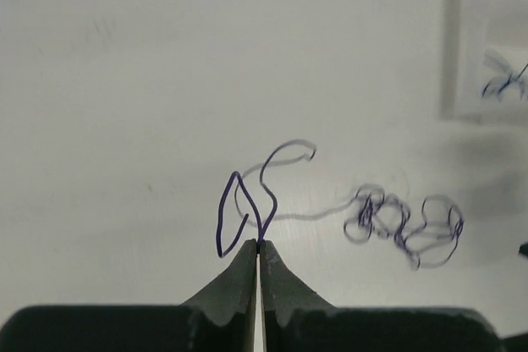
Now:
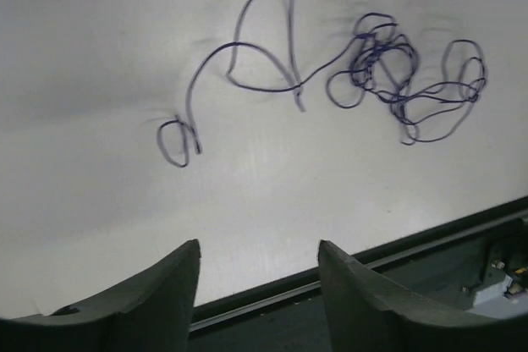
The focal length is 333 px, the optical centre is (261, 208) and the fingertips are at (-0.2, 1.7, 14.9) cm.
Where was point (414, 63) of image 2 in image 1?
[405, 214]
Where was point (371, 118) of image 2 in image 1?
[379, 250]
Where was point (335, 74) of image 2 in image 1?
[347, 223]
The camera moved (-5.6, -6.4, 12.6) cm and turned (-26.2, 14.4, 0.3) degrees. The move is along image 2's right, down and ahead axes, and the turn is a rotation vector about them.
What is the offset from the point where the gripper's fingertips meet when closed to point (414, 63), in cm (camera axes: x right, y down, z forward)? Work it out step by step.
Same point in image 1: (405, 214)
Lens distortion: small
With the camera's turn undone = (405, 214) rotated by (26.2, -14.4, -0.3) degrees = (321, 56)
Parallax in x = 321 - 414 = -93 px
Pixels from centre = 321 - 261 = 60 px
Depth = (focal length × move right - pixels from centre × move ahead) / parallax = (333 × (-5.6) - 60 × 12.6) / (-93) = (-1864.8 - 756) / (-93) = -2620.8 / (-93) = 28.2 cm
Right of the camera ≈ 13.1 cm
Down from the camera ≈ -12.5 cm
Offset = (right, down, depth) - fingertips = (13.1, -12.5, 28.2) - (-0.2, 1.7, 14.9) = (13.3, -14.2, 13.3) cm
Is that point where the fingertips would close? no
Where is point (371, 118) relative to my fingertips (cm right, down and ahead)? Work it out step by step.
Same point in image 1: (379, 250)
Lens distortion: small
With the camera's turn undone = (379, 250) rotated by (26.2, -14.4, -0.3) degrees = (293, 94)
Parallax in x = 293 - 371 = -78 px
Pixels from centre = 293 - 261 = 32 px
Depth = (focal length × move right - pixels from centre × move ahead) / parallax = (333 × (-5.6) - 32 × 12.6) / (-78) = (-1864.8 - 403.2) / (-78) = -2268 / (-78) = 29.1 cm
Right of the camera = (x - centre x) × depth / focal length = (371 - 261) × 29.1 / 333 = 9.6 cm
Down from the camera = (y - centre y) × depth / focal length = (118 - 208) × 29.1 / 333 = -7.9 cm
Offset = (right, down, depth) - fingertips = (9.6, -7.9, 29.1) - (-0.2, 1.7, 14.9) = (9.8, -9.6, 14.2) cm
Is that point where the fingertips would close? no
